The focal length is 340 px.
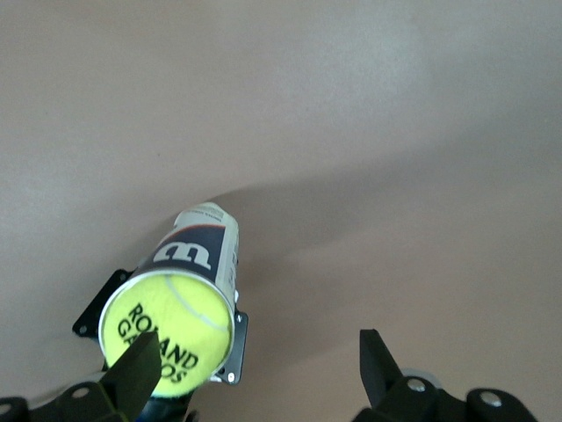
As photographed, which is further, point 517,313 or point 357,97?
point 517,313

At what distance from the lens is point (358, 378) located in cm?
44.6

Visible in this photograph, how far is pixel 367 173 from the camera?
392 millimetres

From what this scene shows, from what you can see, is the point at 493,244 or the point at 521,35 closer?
the point at 521,35

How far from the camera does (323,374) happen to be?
17.31 inches

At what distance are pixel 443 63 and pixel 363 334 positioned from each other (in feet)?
1.145

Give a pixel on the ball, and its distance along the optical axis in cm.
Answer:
(167, 330), 18.3 cm

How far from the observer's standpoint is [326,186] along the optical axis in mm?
390

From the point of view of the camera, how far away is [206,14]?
343 millimetres

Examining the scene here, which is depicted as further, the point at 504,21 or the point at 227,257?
the point at 504,21

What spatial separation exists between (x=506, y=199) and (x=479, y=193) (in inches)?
1.47

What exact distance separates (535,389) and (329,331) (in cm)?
31.8

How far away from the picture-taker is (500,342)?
0.455 meters

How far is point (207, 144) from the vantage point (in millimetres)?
369

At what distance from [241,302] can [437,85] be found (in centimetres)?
33.8

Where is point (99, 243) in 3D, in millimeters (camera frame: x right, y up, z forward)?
(-205, -35, 378)

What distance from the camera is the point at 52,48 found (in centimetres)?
33.6

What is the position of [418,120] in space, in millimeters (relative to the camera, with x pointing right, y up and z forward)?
(154, 105, 385)
